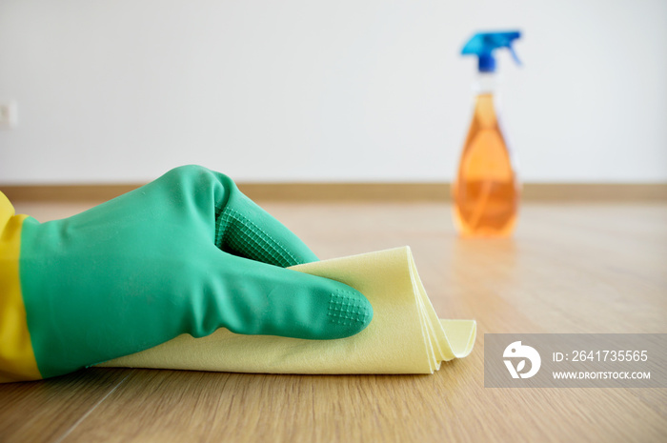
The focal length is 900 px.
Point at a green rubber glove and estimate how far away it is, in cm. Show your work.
Location: (171, 274)
Opposite edges: (22, 280), (356, 291)
Span in pixels = sqrt((356 - 22)^2 + (291 - 280)^2) = 334 px
Physical span ≈ 19.0 cm
Distance from the camera = focal length * physical span / span in pixels = 900 * 19.0 / 334 = 51.2 cm
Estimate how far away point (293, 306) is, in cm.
51.6
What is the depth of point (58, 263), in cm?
50.3
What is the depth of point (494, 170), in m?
1.13
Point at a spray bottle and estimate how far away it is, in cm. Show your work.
Location: (487, 153)
Opposite edges: (485, 235), (489, 33)
Span in pixels = sqrt((489 - 485)^2 + (235 - 33)^2) = 202 px
Physical span ≈ 25.7 cm
Distance from the camera = focal length * physical span / span in pixels = 900 * 25.7 / 202 = 114.5 cm
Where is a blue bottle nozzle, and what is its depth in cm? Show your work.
Location: (489, 46)
Opposite edges: (461, 53), (520, 36)
Span in pixels = sqrt((520 - 461)^2 + (53 - 36)^2) = 61 px
Physical span ≈ 7.6 cm
Distance from the camera = focal length * physical span / span in pixels = 900 * 7.6 / 61 = 112.1 cm
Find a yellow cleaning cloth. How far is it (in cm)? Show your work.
Location: (360, 352)
Opposite edges: (103, 364), (472, 321)
Span in pixels = sqrt((472 - 103)^2 + (364 - 321)^2) = 371 px
Physical span ≈ 22.6 cm
Distance from the camera = focal length * physical span / span in pixels = 900 * 22.6 / 371 = 54.8 cm
